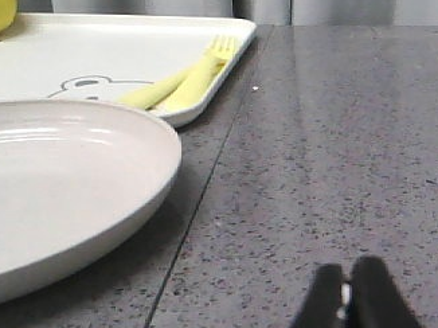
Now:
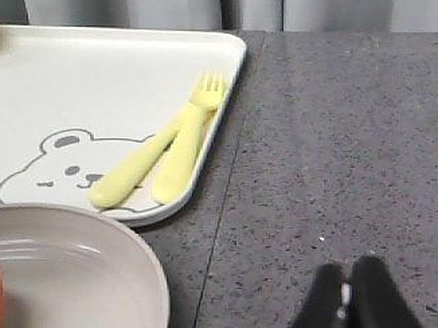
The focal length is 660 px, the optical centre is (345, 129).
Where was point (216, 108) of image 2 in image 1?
[225, 63]
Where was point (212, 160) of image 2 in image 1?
[223, 96]
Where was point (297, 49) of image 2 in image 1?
[303, 40]
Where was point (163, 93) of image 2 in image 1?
[177, 57]
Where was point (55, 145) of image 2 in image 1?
[76, 85]
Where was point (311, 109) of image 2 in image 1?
[316, 68]
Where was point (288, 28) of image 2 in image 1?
[295, 23]
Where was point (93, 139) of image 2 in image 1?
[111, 81]
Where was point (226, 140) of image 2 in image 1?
[236, 85]
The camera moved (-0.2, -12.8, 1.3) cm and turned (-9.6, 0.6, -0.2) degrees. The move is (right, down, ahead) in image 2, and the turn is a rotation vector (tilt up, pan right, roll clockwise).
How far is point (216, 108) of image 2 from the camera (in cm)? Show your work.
In image 1: (225, 63)
Lens distortion: small
Corrected for the turn = (225, 63) rotated by (9.6, -0.6, 0.2) degrees = (214, -52)
Disparity in y = -52 - 108 = -160 px
Pixels from centre = -52 - 129 = -181 px
Depth = (focal length · move down - pixels from centre · move ahead) / disparity = (660 · (-12.8) - (-181) · 1.3) / (-160) = (-8448 - (-235.3)) / (-160) = -8212.7 / (-160) = 51.3 cm
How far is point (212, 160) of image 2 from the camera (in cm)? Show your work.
In image 1: (223, 96)
Lens distortion: small
Corrected for the turn = (223, 96) rotated by (9.6, -0.6, 0.2) degrees = (213, -18)
Disparity in y = -18 - 160 = -178 px
Pixels from centre = -18 - 129 = -147 px
Depth = (focal length · move down - pixels from centre · move ahead) / disparity = (660 · (-12.8) - (-147) · 1.3) / (-178) = (-8448 - (-191.1)) / (-178) = -8256.9 / (-178) = 46.4 cm
